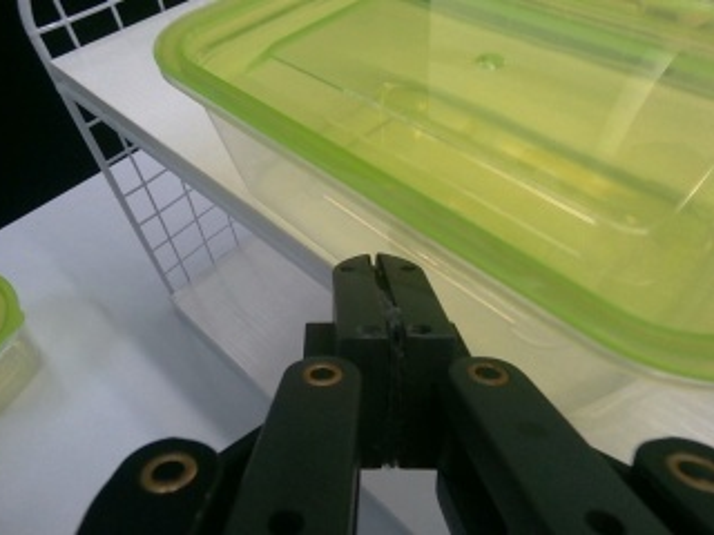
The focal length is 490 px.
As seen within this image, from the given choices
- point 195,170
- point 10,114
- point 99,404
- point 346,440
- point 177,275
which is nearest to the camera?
point 346,440

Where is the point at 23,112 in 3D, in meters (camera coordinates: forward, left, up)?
(0.777, 0.558, 0.260)

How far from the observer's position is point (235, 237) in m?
0.406

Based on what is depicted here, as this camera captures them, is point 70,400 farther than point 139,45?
Yes

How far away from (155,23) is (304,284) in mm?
197

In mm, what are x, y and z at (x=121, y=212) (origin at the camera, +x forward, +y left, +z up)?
(444, 222, 51)

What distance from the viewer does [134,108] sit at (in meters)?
0.197

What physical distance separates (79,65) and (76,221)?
0.258m

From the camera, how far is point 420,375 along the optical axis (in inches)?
3.17

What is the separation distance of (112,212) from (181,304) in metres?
0.152

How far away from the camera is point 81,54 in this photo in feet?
0.758

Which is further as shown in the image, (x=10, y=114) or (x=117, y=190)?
(x=10, y=114)

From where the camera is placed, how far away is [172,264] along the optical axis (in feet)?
1.320

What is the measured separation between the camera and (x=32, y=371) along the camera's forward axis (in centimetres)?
34.4

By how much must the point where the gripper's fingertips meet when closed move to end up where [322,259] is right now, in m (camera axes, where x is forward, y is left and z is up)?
(0.020, 0.012, 0.009)

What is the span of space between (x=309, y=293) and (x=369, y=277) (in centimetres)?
26.3

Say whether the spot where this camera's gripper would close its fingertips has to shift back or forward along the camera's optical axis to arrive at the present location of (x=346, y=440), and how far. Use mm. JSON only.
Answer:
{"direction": "back", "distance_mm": 53}

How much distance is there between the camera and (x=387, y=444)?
8.2cm

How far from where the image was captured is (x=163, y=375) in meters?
0.340

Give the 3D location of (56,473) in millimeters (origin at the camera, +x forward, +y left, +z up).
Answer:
(299, 192, -133)

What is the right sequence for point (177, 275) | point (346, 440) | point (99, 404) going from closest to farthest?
point (346, 440)
point (99, 404)
point (177, 275)

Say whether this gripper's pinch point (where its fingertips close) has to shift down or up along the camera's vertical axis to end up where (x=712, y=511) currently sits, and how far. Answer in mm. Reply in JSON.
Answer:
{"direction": "down", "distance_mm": 20}

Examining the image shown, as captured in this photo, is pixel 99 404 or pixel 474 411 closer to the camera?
pixel 474 411

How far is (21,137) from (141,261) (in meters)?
0.583

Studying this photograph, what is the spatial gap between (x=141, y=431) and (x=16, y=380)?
111 millimetres

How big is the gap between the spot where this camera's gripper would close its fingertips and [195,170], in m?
0.095

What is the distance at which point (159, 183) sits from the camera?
18.39 inches
